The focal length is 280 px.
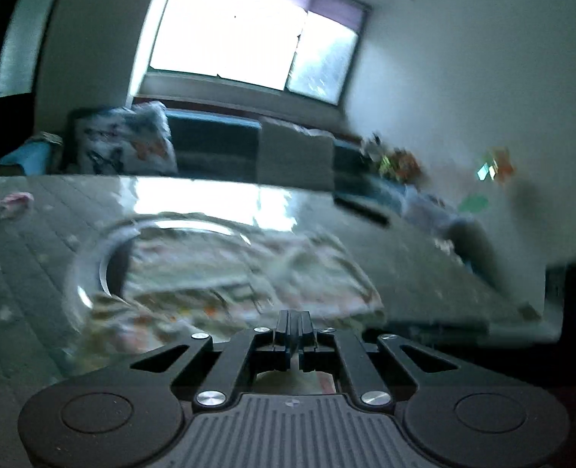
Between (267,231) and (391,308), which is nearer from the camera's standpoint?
(391,308)

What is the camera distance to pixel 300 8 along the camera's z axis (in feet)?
7.33

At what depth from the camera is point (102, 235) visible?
0.35 metres

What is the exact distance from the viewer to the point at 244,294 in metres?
0.32

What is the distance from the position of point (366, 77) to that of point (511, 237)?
214.0 cm

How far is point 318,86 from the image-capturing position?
9.118 feet

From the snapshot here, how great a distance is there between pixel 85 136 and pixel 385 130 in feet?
7.68

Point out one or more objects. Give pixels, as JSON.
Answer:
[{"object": "round glass turntable", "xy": [83, 263]}]

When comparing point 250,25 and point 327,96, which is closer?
point 250,25

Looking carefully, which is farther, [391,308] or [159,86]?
[159,86]

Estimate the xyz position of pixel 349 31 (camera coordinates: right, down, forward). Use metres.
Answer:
(0.671, -2.303, 2.522)

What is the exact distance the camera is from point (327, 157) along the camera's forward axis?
6.799 feet

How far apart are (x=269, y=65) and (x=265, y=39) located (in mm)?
302

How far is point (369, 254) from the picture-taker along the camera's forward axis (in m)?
0.51

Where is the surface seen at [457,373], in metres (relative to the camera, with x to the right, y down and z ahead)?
(0.047, 0.038, 0.060)

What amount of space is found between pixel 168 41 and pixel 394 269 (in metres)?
2.78

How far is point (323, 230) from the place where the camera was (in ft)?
1.84

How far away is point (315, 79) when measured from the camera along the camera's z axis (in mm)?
2732
